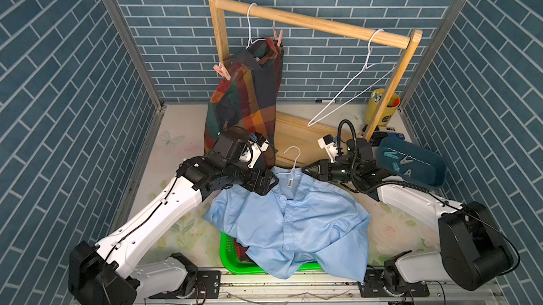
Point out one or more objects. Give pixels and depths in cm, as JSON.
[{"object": "blue black stapler", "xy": [375, 140], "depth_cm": 106.7}, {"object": "yellow pen cup", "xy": [377, 97], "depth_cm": 108.3}, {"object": "pink clothespin at collar", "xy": [279, 38], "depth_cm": 88.0}, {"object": "pink clothespin on sleeve", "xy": [221, 70], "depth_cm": 66.4}]
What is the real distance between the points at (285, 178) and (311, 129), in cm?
31.6
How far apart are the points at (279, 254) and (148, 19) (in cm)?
92.9
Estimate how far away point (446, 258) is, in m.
0.466
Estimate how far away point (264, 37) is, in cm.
79.9
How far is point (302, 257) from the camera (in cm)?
74.9
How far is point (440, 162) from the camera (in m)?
0.991
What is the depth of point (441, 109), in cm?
99.8
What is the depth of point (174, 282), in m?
0.609
